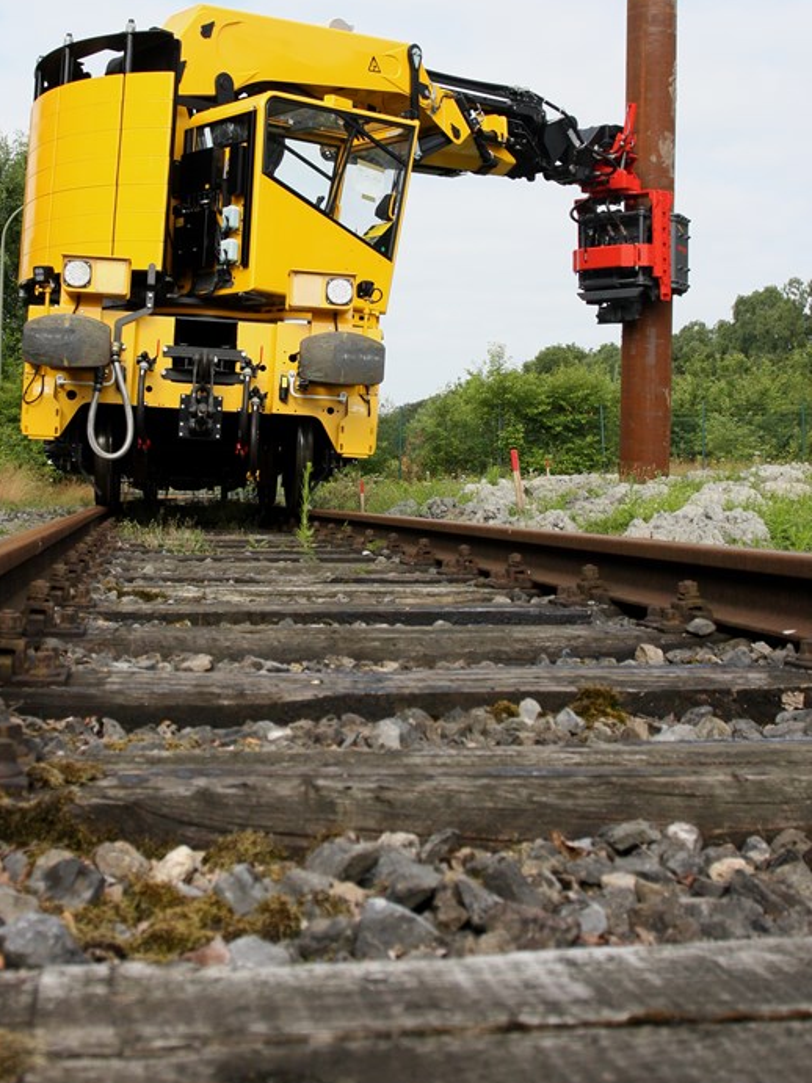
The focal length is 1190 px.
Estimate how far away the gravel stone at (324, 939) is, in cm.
143.0
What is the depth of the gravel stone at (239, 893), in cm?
157.0
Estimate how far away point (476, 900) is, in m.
1.54
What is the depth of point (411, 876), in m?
1.59
